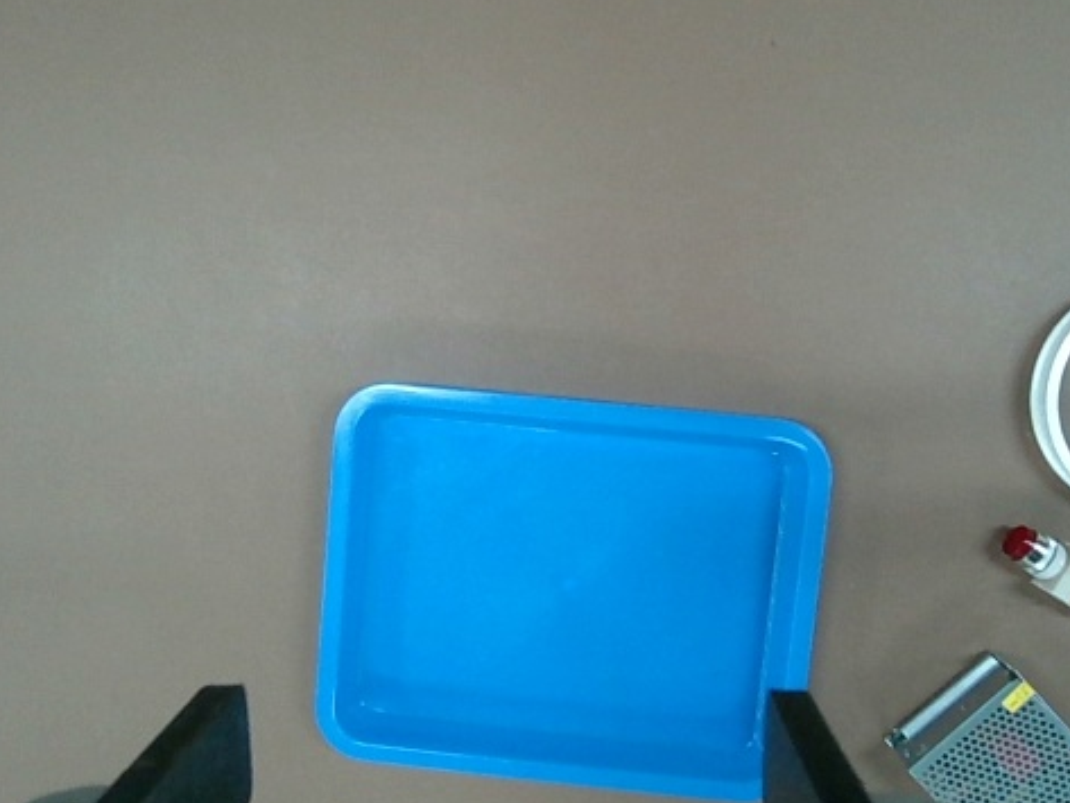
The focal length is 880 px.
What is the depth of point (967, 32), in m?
0.589
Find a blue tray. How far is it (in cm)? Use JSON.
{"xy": [571, 589], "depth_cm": 62.0}
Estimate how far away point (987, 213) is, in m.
0.596
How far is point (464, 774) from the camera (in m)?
0.633
